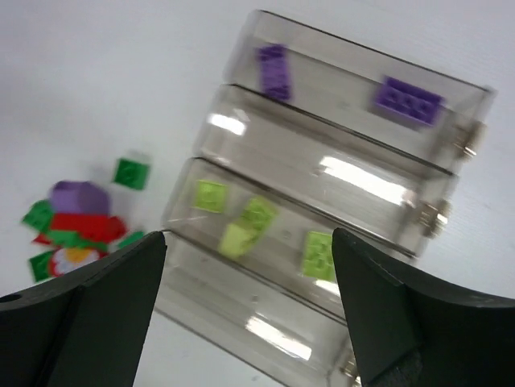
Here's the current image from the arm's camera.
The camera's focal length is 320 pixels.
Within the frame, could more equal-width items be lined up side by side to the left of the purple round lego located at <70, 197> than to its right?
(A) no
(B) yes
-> A
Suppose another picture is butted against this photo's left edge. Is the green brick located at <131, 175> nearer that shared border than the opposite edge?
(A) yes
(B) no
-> A
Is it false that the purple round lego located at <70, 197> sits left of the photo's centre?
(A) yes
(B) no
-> B
